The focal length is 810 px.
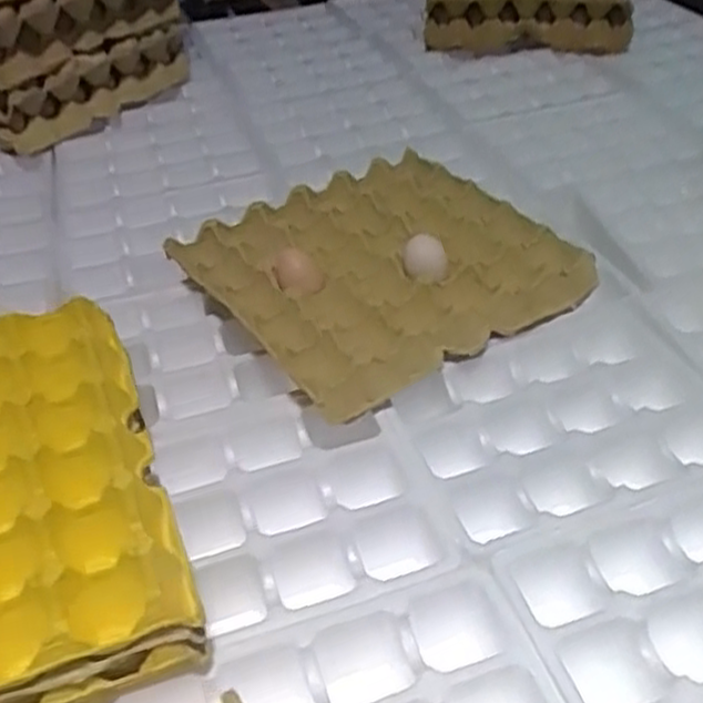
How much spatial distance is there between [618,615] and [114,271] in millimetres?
564

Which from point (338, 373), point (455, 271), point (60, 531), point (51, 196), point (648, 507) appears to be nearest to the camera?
point (60, 531)

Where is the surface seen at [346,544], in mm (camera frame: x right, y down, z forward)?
(-3, 127, 537)

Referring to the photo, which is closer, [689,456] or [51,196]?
[689,456]

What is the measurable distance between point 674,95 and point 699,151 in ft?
0.550

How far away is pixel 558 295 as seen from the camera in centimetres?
69.9

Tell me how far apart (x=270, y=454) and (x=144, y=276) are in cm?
28.7

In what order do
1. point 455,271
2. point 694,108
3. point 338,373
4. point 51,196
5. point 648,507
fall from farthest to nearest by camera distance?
point 694,108 → point 51,196 → point 455,271 → point 338,373 → point 648,507

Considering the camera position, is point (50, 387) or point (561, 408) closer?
point (50, 387)

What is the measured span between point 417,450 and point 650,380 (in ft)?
0.667

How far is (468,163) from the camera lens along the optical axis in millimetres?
935

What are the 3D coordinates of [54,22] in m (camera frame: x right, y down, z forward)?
(-0.381, -0.422, 1.020)

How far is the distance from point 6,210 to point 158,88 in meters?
0.373

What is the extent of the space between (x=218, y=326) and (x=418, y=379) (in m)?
0.198

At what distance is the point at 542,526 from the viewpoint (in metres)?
0.542

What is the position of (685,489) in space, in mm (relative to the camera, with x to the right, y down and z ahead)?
(229, 94, 559)

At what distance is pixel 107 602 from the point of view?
435mm

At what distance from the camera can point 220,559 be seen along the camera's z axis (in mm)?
528

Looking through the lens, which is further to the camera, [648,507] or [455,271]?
[455,271]

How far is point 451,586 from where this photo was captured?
507mm

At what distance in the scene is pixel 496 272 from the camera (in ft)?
2.316

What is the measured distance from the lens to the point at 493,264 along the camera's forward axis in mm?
715

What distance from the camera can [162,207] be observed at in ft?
2.946
